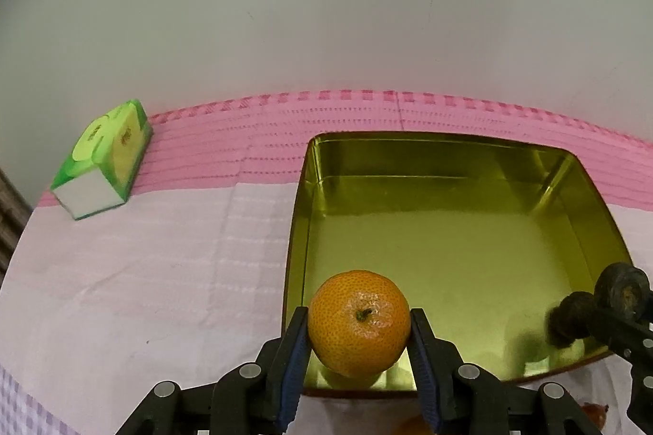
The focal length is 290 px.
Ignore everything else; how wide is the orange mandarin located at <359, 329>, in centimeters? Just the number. 3.8
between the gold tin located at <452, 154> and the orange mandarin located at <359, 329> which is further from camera gold tin
